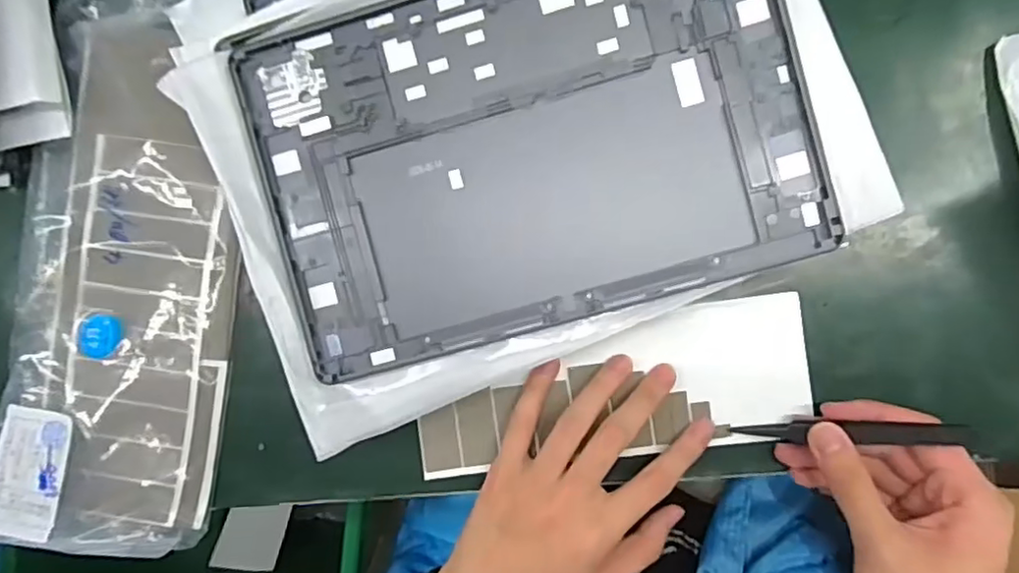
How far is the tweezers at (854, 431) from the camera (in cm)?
31.8
